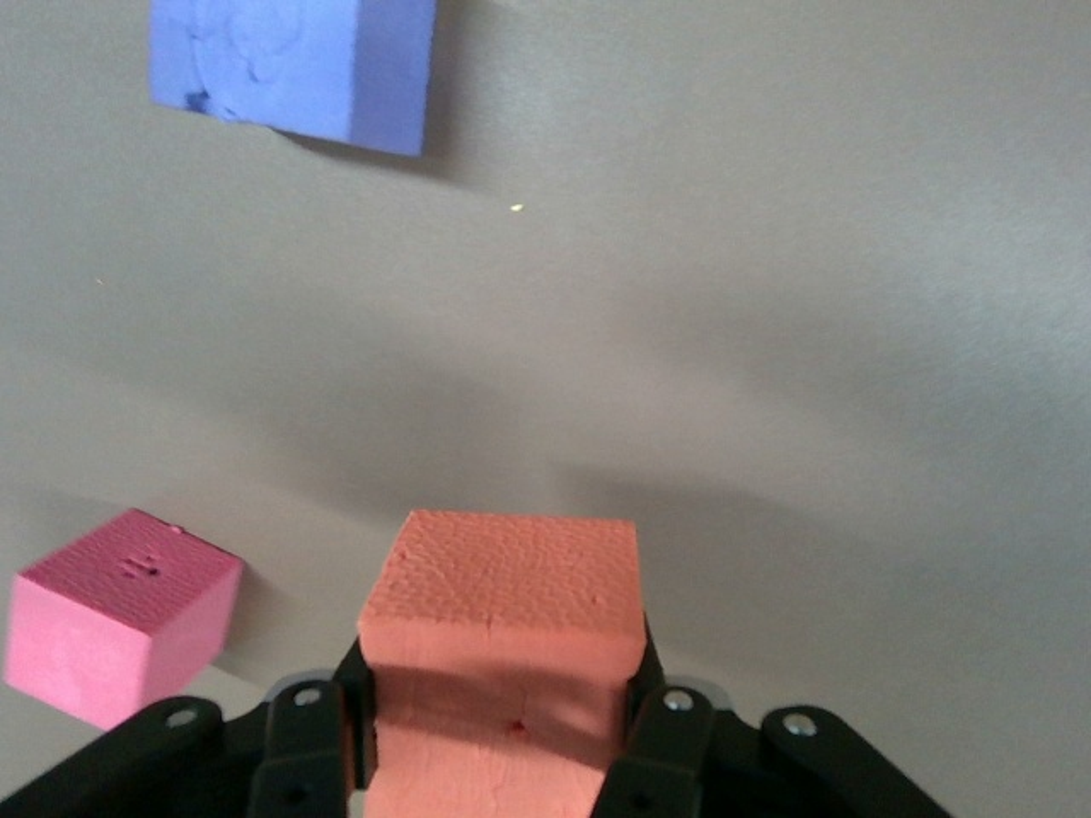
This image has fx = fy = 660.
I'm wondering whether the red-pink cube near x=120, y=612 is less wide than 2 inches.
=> no
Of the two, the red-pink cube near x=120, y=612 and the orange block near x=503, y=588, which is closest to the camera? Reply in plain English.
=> It looks like the orange block is nearer.
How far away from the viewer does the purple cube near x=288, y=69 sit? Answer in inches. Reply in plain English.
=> Estimated at 7.1 inches.
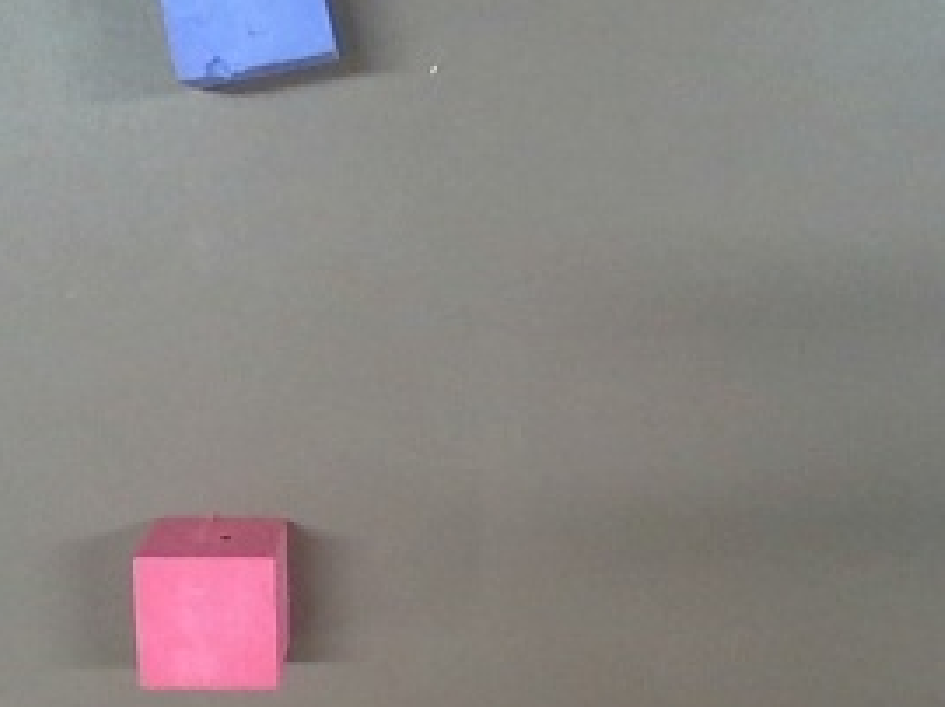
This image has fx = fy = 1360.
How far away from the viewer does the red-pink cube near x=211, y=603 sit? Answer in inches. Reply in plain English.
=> Estimated at 22.4 inches.
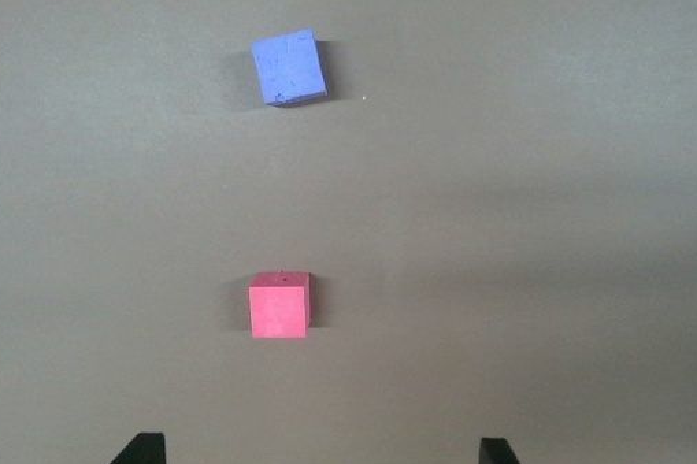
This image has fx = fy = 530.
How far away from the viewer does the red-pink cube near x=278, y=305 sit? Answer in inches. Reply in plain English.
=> Estimated at 22.7 inches.
